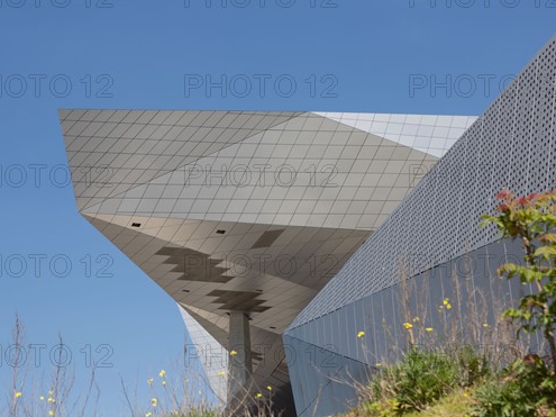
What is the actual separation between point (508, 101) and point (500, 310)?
23.8ft

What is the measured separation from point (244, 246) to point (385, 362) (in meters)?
26.5

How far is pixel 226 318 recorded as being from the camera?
53015mm

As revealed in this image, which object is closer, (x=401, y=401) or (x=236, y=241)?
(x=401, y=401)

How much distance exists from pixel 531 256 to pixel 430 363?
2628 mm

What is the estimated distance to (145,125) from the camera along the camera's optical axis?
3296cm

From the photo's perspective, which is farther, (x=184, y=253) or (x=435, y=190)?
(x=184, y=253)

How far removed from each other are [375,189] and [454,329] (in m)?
25.4

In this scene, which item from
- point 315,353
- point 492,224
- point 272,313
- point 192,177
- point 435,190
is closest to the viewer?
point 492,224

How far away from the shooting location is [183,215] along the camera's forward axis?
3385 centimetres

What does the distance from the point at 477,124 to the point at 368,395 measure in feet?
30.8

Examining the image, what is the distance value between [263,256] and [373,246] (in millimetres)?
15919

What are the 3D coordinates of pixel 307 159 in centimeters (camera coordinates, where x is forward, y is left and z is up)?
(3429, -130, 220)

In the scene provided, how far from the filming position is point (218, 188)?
112 ft

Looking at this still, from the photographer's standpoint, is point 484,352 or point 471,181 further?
point 471,181

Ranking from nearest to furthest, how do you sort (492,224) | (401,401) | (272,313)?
(401,401), (492,224), (272,313)

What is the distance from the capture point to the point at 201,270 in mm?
40071

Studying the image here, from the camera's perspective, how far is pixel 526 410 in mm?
7484

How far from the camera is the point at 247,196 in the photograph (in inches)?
1351

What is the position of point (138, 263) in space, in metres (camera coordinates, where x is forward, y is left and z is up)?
(38.60, 6.94, -2.74)

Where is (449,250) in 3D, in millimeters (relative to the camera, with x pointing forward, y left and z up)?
(16958, -3795, -918)

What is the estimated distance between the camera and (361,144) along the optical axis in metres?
34.2

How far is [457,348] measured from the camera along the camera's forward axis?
10.1 metres
